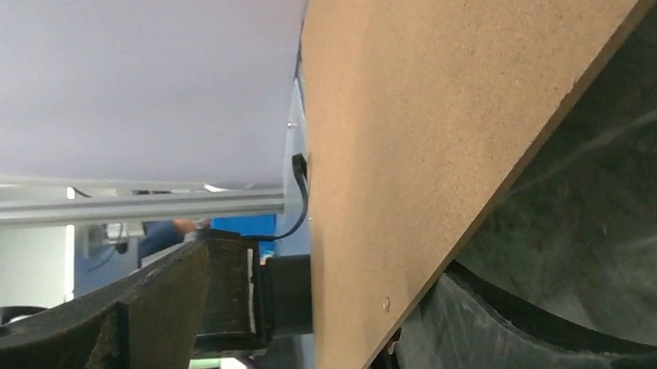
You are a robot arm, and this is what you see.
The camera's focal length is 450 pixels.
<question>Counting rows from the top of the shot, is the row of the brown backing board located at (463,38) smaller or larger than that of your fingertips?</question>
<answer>The row number is smaller for the brown backing board located at (463,38).</answer>
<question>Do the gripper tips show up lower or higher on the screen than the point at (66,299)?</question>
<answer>In the 2D image, the gripper tips appear higher than the point at (66,299).</answer>
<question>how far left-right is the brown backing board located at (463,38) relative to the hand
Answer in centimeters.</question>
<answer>Centering the tool tip on the brown backing board located at (463,38) calls for a sideways translation of 4.1 cm to the right.</answer>
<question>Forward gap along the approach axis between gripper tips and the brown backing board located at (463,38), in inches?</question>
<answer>Projected onto the approach axis, the distance from the fingertips to the brown backing board located at (463,38) comes to 0.9 in.</answer>
